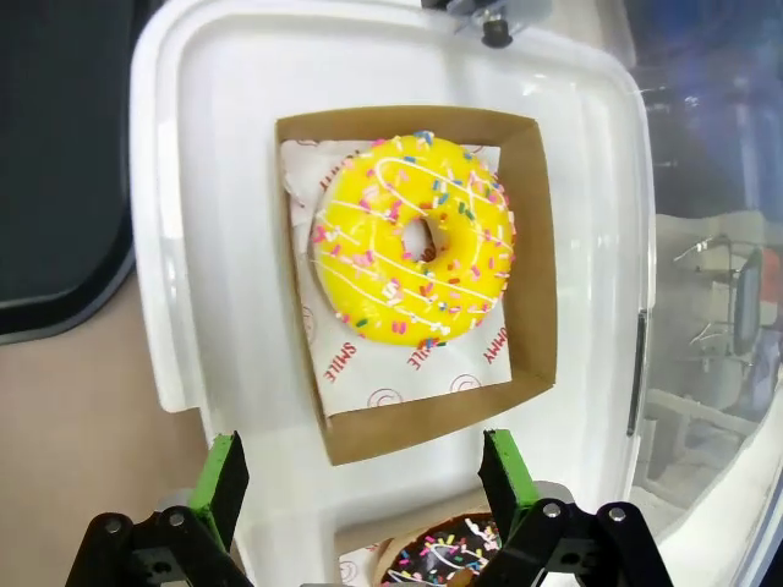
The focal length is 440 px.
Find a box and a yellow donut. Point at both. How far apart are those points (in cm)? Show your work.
Box: at (360, 434), depth ≈ 19.5 cm
Yellow donut: at (395, 299), depth ≈ 17.3 cm
Offset in the image plane ≈ 6.3 cm
Depth offset = 19.5 - 17.3 = 2.2 cm
Straight-line distance = √(offset in the image plane² + depth offset²) = √(6.3² + 2.2²) = 6.7 cm
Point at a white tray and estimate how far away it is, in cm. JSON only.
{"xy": [224, 67], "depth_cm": 15.8}
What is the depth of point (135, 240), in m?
0.157
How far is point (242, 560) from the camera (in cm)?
18.4
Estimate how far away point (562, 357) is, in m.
0.270
